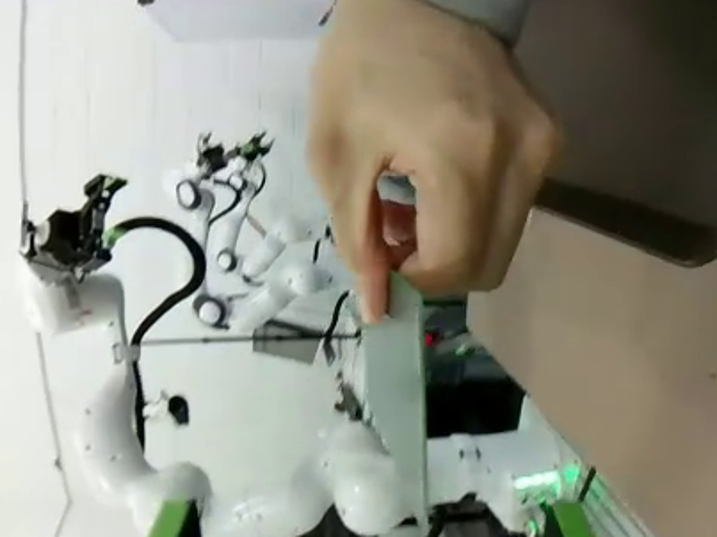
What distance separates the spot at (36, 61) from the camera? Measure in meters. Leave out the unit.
2.814
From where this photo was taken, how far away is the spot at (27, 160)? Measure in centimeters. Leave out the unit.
290.5
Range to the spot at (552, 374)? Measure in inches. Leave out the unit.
31.2
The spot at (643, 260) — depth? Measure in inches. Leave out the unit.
23.6
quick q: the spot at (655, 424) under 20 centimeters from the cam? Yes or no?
no
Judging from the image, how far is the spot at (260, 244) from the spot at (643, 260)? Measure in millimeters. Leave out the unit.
2275
